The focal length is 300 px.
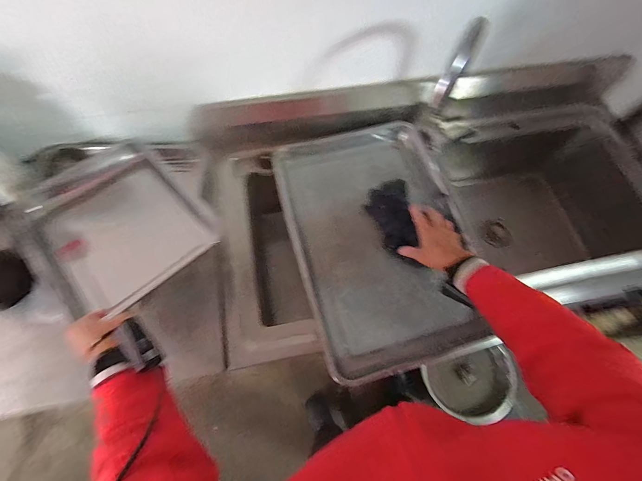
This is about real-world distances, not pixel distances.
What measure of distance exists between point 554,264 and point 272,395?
122.1 centimetres

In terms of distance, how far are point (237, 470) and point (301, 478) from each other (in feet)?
3.87

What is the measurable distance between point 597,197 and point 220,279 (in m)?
1.13

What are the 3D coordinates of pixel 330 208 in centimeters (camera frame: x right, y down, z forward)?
(2.2, -7.9, 74.4)

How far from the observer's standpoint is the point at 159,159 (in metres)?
0.68

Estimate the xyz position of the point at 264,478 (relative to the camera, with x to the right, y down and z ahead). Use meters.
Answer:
(-0.221, 0.934, 1.193)

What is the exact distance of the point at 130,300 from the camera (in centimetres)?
51.0

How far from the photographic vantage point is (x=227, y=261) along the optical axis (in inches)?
27.13

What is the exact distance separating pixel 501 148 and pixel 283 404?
1339 millimetres

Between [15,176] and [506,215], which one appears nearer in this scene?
[15,176]

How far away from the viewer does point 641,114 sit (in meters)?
0.89

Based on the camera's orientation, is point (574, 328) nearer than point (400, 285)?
Yes

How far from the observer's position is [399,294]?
669mm

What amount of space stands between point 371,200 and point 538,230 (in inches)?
30.00

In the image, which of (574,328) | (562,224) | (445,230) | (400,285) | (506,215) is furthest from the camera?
(506,215)

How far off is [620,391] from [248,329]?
1.918 feet

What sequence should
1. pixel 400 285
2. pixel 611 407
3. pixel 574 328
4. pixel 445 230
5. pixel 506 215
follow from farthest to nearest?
pixel 506 215 > pixel 400 285 > pixel 445 230 > pixel 574 328 > pixel 611 407

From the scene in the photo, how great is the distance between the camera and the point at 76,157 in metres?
0.79

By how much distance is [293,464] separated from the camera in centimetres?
123.2

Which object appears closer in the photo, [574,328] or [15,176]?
[574,328]

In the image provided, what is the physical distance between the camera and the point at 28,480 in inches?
43.28

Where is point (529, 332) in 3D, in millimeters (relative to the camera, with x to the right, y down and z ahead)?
(279, 123, 408)

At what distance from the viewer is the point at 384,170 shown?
0.78 metres
